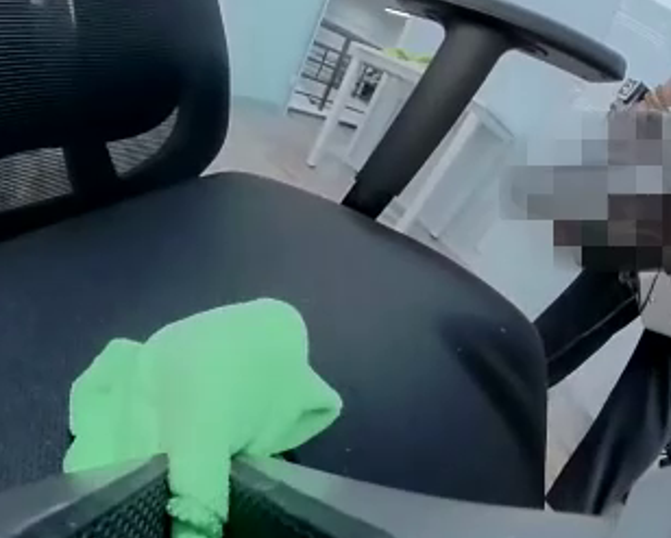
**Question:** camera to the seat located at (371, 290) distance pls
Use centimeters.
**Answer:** About 30.1 cm

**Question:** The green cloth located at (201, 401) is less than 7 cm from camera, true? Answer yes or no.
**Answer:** No

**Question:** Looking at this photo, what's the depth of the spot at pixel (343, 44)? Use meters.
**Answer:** About 3.068 m

